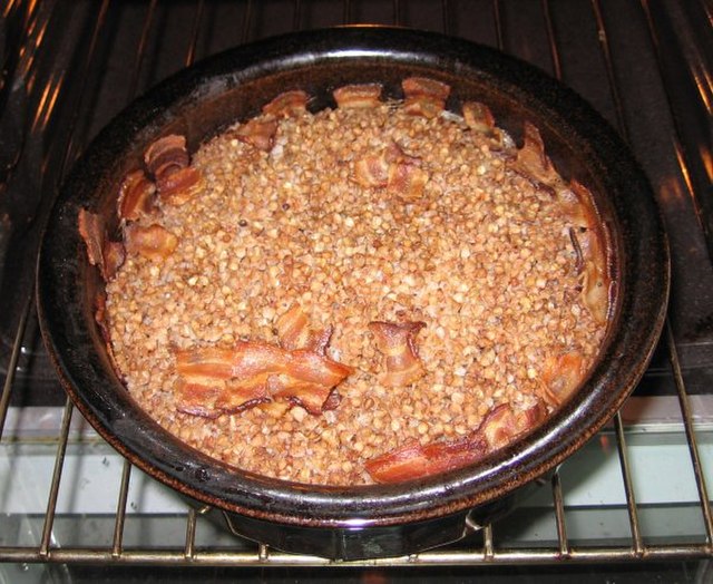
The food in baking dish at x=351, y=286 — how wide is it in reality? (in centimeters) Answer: 24.9 cm
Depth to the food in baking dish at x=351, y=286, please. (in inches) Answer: 24.2 in
